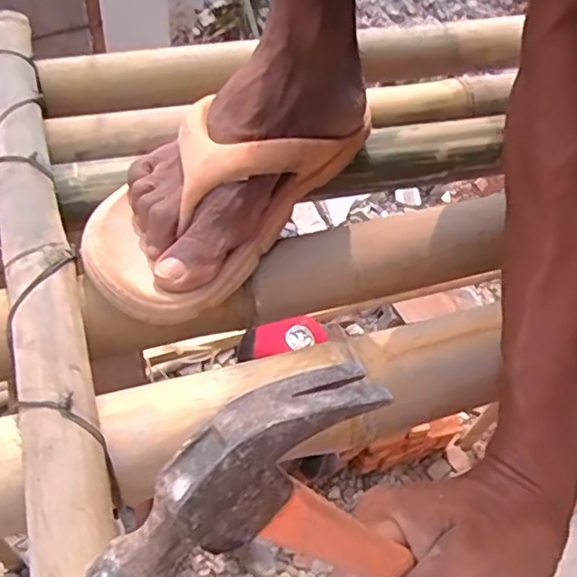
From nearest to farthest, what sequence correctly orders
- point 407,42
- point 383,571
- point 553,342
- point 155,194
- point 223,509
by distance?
point 223,509, point 383,571, point 553,342, point 155,194, point 407,42

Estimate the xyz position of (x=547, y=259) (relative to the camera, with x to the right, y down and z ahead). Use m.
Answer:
(0.126, -0.015, 0.305)

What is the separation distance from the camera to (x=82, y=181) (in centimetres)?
42.3

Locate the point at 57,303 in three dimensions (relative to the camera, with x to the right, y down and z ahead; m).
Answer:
(-0.132, 0.009, 0.335)

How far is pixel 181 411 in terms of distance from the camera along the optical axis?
0.315 metres

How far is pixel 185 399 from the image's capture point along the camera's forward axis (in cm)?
32.1

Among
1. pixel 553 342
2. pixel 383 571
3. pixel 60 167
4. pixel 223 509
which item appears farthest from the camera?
pixel 60 167

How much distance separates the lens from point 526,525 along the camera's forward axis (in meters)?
0.282

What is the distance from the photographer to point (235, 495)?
0.628 feet

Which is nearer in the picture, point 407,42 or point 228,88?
point 228,88

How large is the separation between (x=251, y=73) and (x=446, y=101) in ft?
0.812

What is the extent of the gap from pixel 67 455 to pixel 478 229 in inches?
12.07

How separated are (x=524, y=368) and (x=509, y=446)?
3.9cm

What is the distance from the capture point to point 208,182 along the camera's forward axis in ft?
1.131

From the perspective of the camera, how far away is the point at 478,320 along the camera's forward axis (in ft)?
1.251

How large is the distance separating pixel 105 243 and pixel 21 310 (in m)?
0.062

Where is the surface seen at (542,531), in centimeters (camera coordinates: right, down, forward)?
(11.4, 11.0, 28.3)

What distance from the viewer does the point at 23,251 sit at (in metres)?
0.349

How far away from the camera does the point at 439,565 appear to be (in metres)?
0.264

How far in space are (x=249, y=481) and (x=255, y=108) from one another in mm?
242

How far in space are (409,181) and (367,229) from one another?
4.25 inches

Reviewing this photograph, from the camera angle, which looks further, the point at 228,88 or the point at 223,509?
the point at 228,88

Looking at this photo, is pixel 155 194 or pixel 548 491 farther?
pixel 155 194
